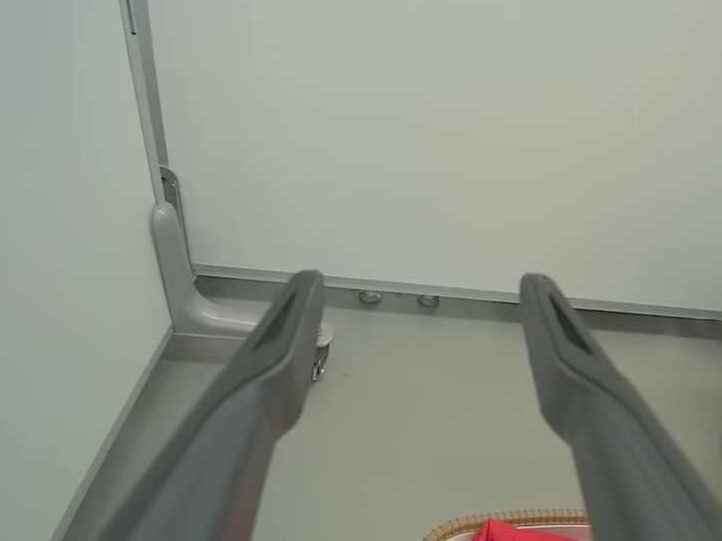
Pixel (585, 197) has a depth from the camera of 67 centimetres.
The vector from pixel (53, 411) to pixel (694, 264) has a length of 85 centimetres.
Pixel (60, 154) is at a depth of 40 centimetres.
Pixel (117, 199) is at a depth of 49 centimetres.
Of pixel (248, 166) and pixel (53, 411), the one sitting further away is pixel (248, 166).
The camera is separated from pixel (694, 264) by 72 centimetres.
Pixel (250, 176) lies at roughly 68 centimetres from the camera.
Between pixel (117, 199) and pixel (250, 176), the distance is 22 centimetres.
